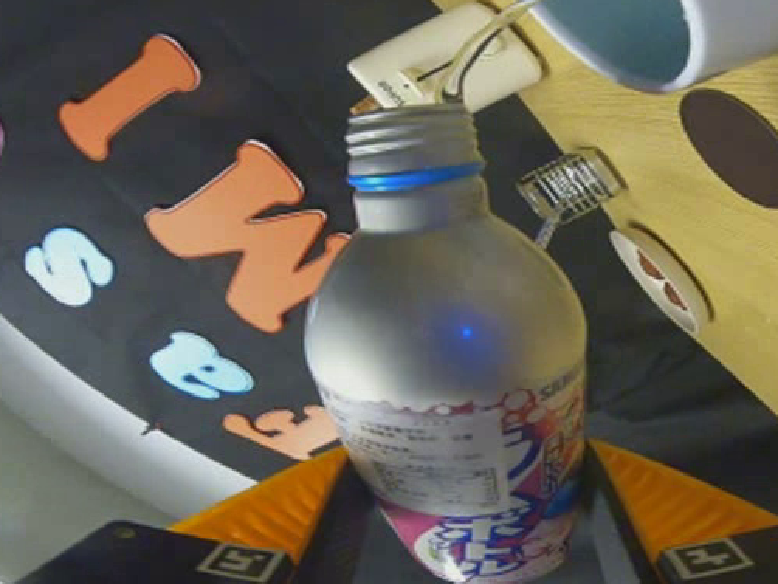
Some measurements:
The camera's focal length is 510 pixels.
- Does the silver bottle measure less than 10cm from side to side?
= yes
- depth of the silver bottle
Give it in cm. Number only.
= 9.5
